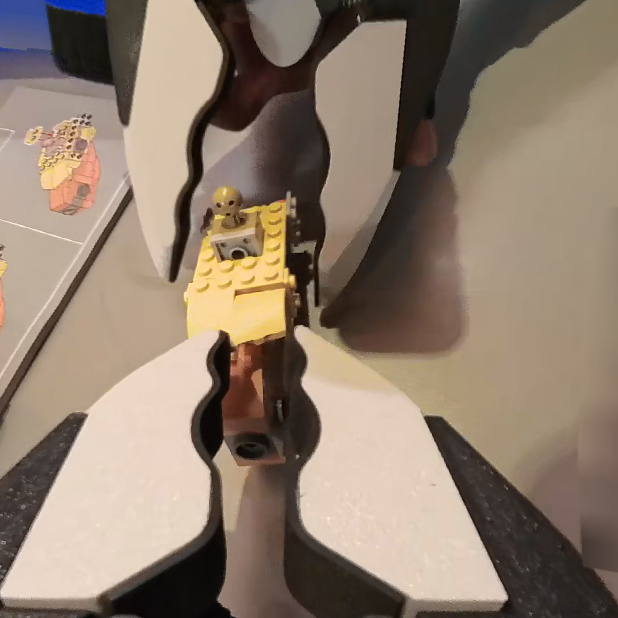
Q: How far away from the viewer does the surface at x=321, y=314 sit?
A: It's roughly 20.6 cm from the lens.
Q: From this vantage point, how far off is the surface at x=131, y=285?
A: Approximately 23.0 cm.
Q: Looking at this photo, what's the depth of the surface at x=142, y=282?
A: 22.9 cm from the camera.
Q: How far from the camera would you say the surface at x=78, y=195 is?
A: Estimated at 26.1 cm.
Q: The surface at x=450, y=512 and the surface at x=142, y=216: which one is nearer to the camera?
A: The nearer one is the surface at x=450, y=512.
